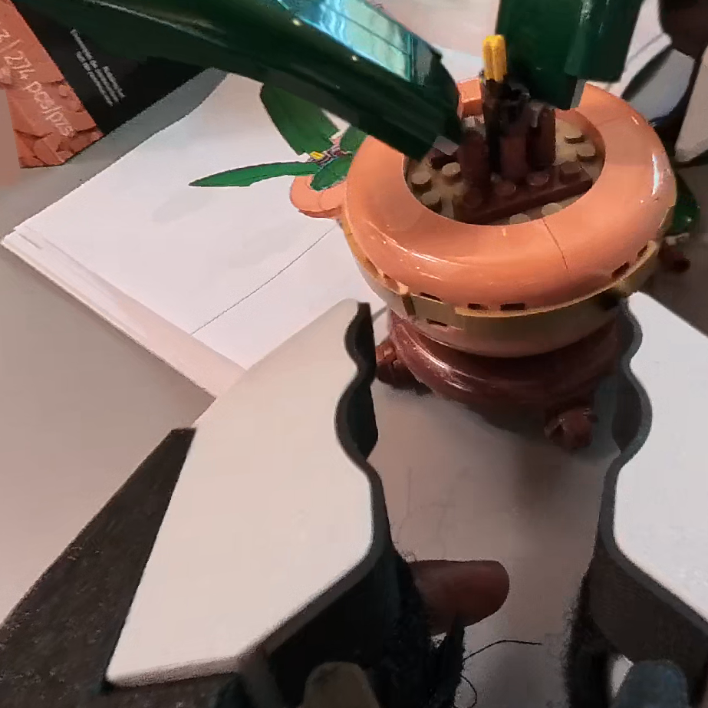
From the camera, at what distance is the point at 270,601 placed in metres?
0.072

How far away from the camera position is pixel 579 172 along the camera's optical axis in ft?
0.442

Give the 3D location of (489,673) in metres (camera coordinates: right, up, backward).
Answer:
(0.035, -0.077, -0.146)

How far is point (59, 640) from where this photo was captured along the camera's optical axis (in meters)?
0.073

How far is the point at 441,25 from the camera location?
316mm

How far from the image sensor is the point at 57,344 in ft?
0.828

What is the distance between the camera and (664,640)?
0.062 meters

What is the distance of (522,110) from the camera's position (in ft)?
0.409

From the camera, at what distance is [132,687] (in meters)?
0.067

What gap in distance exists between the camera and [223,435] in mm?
97
